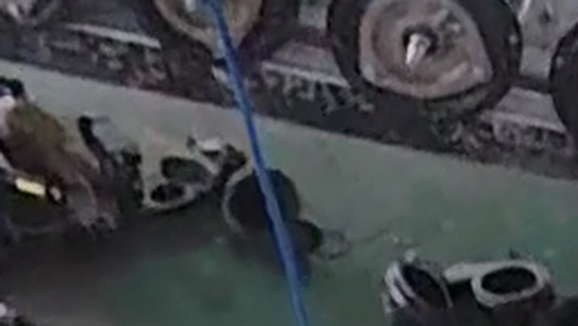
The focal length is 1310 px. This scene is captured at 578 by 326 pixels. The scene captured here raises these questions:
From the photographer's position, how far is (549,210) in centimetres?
205.2

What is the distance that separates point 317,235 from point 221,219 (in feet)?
0.548

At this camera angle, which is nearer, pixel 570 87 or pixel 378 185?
pixel 570 87

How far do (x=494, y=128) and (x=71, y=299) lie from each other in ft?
4.026

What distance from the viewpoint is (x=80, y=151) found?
2.230m

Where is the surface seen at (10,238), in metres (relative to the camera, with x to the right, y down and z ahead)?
(-0.442, 0.119, 2.142)

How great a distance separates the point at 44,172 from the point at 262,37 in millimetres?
1238

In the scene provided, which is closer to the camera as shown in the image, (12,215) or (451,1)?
(451,1)

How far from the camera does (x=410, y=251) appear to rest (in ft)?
7.160

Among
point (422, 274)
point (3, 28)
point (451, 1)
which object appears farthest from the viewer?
point (422, 274)

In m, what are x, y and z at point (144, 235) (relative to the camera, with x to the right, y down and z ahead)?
(-0.238, 0.120, 2.205)

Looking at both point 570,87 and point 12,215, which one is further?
point 12,215

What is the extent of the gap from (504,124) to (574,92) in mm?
80

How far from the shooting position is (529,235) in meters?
2.081

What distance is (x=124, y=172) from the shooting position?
7.327 feet

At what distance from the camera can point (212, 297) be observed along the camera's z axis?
218.8 cm

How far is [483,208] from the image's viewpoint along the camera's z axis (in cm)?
213.1

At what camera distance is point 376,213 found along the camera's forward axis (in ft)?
7.257

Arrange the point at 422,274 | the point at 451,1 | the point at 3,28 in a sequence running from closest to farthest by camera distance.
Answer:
the point at 451,1, the point at 3,28, the point at 422,274

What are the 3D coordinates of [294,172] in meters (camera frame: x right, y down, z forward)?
(0.010, 0.015, 2.254)

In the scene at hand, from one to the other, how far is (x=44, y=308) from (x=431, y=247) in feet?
2.041

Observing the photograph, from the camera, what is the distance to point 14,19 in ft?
3.544

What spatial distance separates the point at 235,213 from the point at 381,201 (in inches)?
9.64
